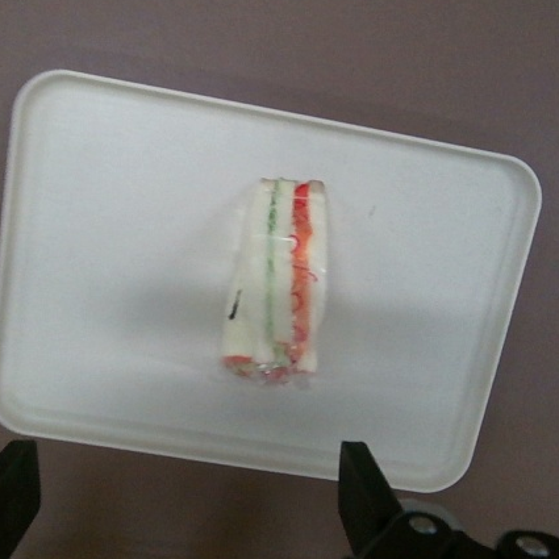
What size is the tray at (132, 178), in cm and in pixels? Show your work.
Real size ~ 38.5 cm
Opposite edges: (1, 244), (504, 335)
Size in pixels = sqrt((504 - 1)**2 + (335 - 244)**2) = 511 px
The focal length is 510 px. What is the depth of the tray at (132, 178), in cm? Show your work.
Distance = focal length * real size / size in pixels = 510 * 38.5 / 511 = 38.4 cm
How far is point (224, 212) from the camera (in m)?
0.369
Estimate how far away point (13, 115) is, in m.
0.349
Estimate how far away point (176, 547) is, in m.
0.415
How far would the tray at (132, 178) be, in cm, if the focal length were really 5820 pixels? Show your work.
Distance = focal length * real size / size in pixels = 5820 * 38.5 / 511 = 438.5 cm
